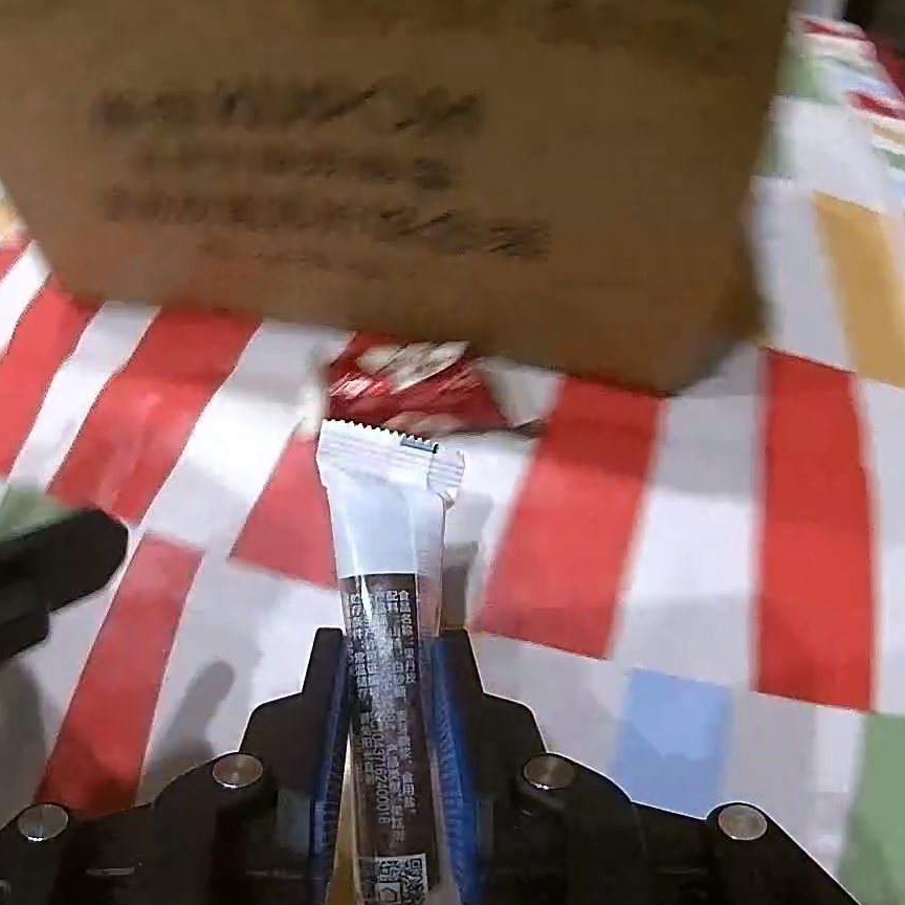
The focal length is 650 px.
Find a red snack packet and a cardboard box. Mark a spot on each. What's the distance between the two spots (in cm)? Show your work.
Red snack packet: pixel (412, 389), depth: about 18.6 cm
Cardboard box: pixel (429, 76), depth: about 11.4 cm
Gap across the image: about 5.7 cm
Depth gap = 18.6 - 11.4 = 7.2 cm
Distance = sqrt(gap across the image^2 + depth gap^2) = sqrt(5.7^2 + 7.2^2) = 9.2 cm
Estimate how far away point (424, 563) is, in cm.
12.1
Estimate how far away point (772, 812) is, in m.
0.124
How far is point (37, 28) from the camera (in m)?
0.118
